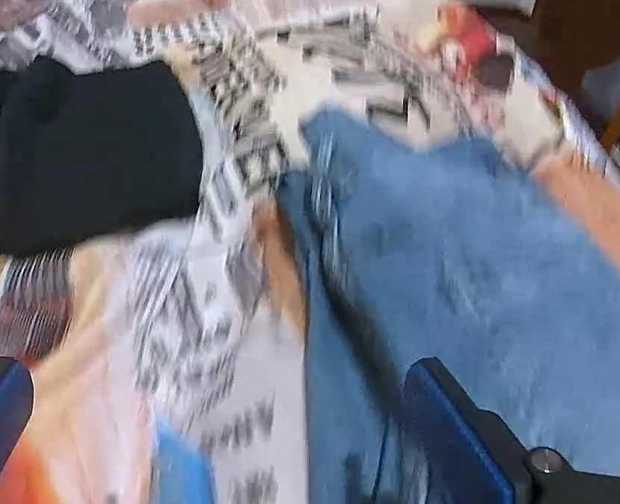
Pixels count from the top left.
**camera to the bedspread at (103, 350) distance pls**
279 mm.

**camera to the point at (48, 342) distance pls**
281 mm.

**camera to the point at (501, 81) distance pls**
519 mm.

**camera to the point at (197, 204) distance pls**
359 mm.

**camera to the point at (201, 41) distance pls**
517 mm.

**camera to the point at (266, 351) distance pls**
241 mm.

